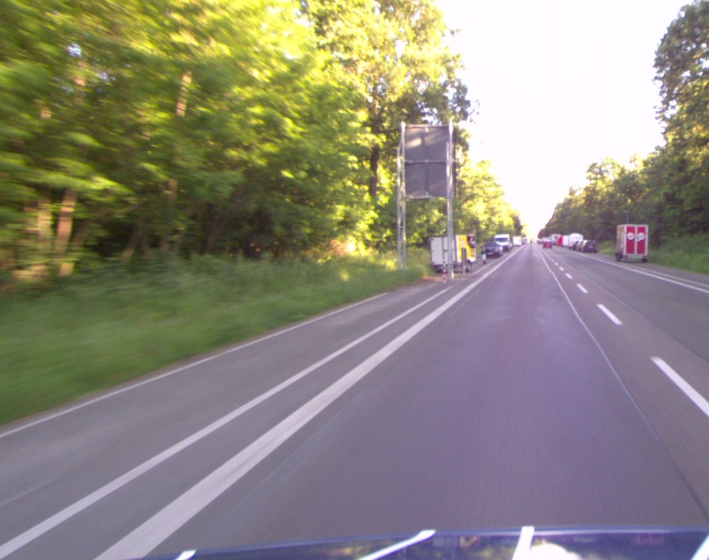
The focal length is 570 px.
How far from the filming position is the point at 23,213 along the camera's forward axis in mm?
18082

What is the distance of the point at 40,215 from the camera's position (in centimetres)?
1699

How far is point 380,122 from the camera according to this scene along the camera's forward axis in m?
41.5

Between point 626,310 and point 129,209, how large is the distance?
15.6 m

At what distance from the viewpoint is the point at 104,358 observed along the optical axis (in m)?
8.84

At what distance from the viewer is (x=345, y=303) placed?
16314 millimetres

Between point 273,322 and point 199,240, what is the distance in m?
12.1

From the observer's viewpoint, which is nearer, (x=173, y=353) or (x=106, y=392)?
(x=106, y=392)

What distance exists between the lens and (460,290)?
18.9m

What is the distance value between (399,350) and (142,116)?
1503 cm

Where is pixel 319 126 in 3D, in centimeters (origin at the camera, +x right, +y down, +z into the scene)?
(-105, -603, 2326)

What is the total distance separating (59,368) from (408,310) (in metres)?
7.78

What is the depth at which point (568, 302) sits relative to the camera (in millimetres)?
13595

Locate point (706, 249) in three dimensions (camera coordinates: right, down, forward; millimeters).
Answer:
(24839, -1981, 34931)

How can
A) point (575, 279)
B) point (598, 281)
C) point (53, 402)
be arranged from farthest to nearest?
point (575, 279), point (598, 281), point (53, 402)

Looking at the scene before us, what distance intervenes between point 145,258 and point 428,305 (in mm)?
9469

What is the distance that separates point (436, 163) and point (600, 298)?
12158mm

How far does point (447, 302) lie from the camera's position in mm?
15471

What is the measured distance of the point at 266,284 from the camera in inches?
821

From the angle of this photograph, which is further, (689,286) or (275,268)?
(275,268)

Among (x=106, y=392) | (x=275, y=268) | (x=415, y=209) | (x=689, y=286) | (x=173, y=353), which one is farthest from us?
(x=415, y=209)

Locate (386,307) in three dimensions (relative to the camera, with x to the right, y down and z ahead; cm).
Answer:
(105, 72, 1542)

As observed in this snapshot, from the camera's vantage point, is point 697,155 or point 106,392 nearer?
point 106,392
